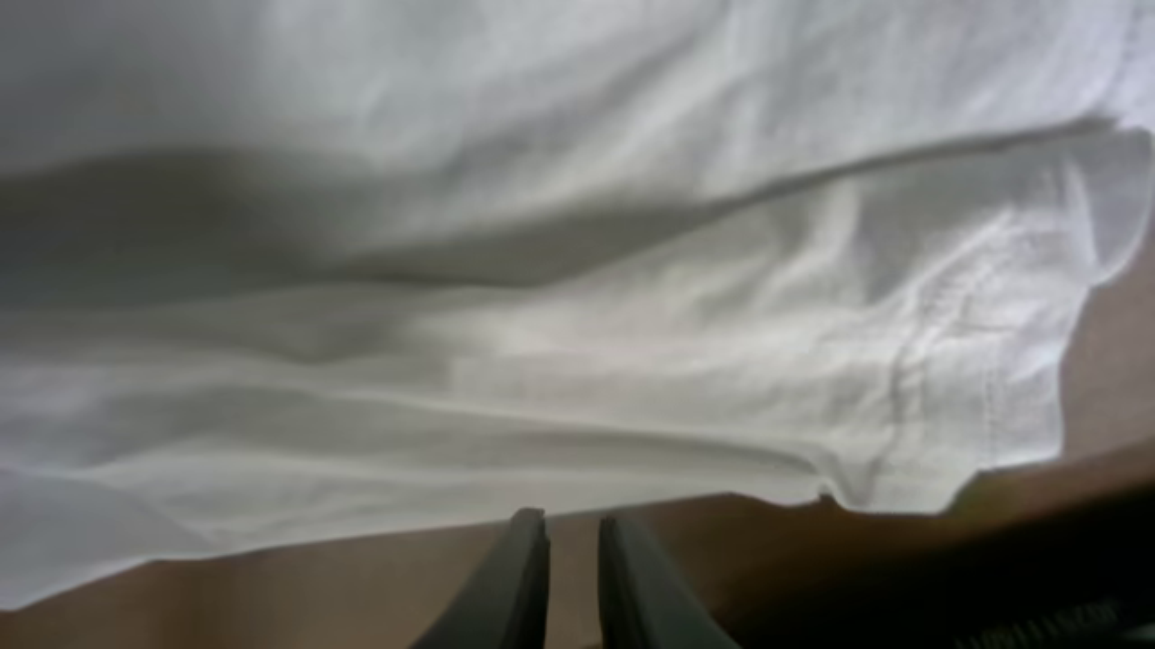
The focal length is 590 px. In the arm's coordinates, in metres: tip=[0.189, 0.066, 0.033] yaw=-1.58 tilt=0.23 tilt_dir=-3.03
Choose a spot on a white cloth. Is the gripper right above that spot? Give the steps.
White cloth: pixel (462, 260)
Where the gripper would land: (567, 358)
Error right in the picture ≈ -0.021 m
Error up in the picture ≈ 0.025 m
Picture right, in the arm's axes = (cos(yaw), sin(yaw)) = (cos(-1.58), sin(-1.58)) = (-0.009, -1.000)
Picture up, in the arm's axes = (-sin(yaw), cos(yaw)) = (1.000, -0.009)
Move = error right × picture right + error up × picture up = -0.021 × (-0.009, -1.000) + 0.025 × (1.000, -0.009) = (0.025, 0.021) m
Target = tip + move = (0.189, 0.066) + (0.025, 0.021) = (0.214, 0.087) m
Length of the move = √(0.025² + 0.021²) = 0.033 m
Lined up (within 0.02 m)? 0.033 ≥ 0.02, so no
